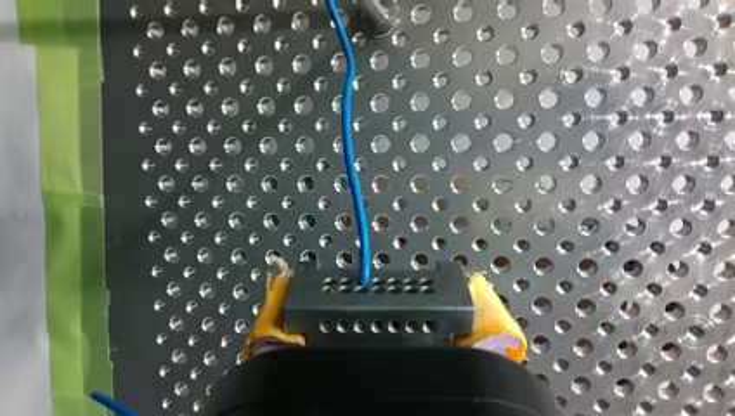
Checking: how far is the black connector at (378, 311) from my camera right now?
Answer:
109mm.
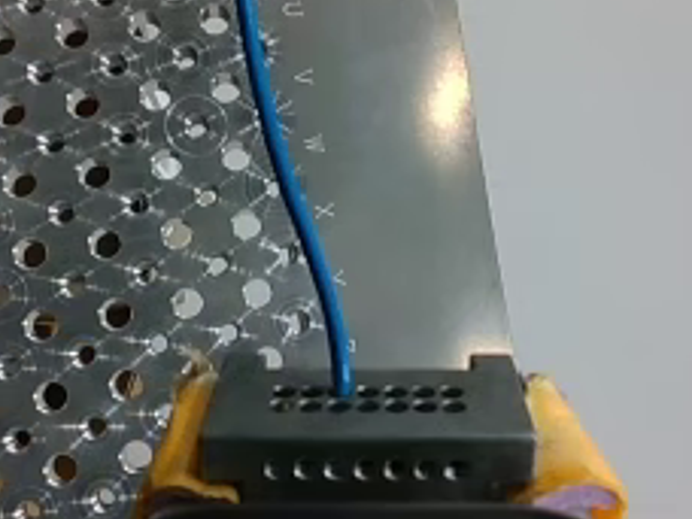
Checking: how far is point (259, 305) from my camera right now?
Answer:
260mm.
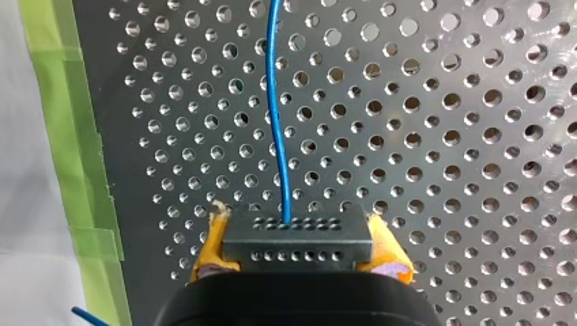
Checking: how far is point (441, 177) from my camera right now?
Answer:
233mm.
